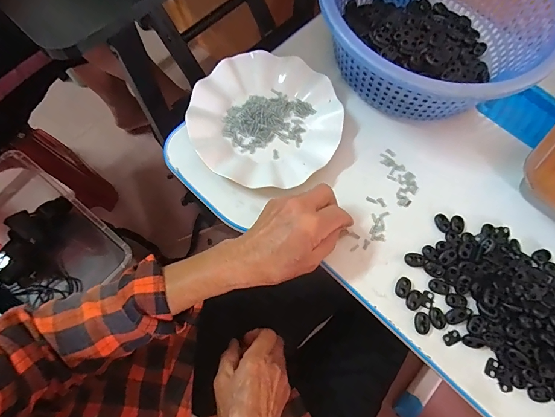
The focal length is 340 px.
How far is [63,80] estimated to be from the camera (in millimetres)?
1259

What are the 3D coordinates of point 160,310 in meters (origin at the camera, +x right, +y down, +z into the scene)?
(-0.110, 0.096, 0.320)

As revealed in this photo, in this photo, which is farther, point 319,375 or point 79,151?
point 79,151

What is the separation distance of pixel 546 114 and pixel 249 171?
0.413 m

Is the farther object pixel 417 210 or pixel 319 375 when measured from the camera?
pixel 319 375

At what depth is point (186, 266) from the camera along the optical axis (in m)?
0.337

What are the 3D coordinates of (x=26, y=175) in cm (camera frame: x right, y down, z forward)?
(-81.5, -10.7, 111.2)

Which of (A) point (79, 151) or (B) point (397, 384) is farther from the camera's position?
(A) point (79, 151)

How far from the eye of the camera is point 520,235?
1.290 ft

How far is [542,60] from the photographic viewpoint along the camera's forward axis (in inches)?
13.94

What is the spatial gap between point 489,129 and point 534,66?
0.100m

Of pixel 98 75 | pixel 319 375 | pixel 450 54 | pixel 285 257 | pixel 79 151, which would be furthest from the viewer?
pixel 79 151

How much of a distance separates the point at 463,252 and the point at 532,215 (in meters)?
0.118

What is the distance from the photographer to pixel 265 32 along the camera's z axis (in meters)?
0.638

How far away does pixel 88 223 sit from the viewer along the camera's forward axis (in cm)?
70.7

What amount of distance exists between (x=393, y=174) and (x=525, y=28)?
0.808 ft

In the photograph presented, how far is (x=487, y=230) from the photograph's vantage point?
0.391 m

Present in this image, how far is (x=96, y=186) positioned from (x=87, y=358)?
817 mm

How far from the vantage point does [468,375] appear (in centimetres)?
34.7

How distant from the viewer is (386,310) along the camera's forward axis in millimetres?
363

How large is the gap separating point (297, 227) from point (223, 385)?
204 mm

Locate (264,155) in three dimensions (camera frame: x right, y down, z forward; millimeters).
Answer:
(-16, -64, 413)

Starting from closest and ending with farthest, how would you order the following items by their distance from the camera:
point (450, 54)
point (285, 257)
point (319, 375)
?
point (285, 257) → point (450, 54) → point (319, 375)
